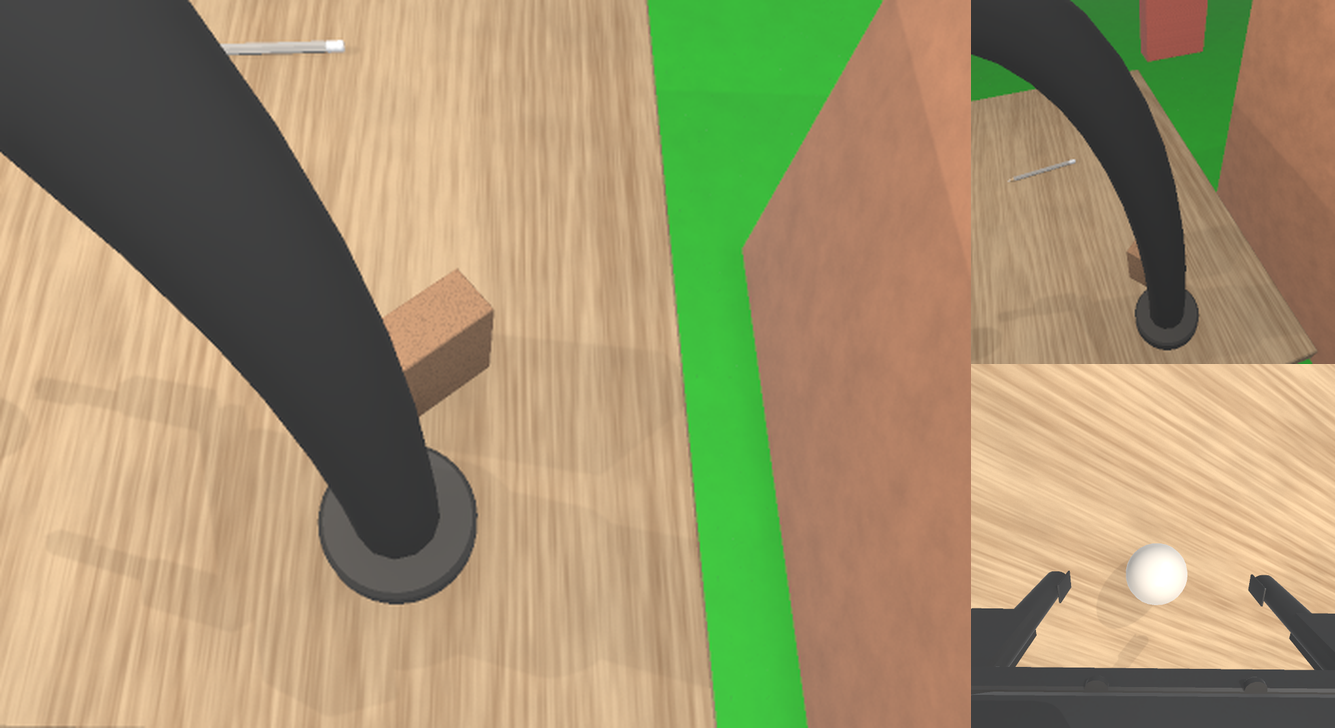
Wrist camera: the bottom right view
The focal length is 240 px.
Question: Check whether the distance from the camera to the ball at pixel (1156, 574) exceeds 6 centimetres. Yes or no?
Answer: yes

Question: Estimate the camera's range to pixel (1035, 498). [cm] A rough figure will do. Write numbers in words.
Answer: sixteen centimetres

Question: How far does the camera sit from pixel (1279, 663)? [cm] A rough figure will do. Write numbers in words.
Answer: twenty-three centimetres

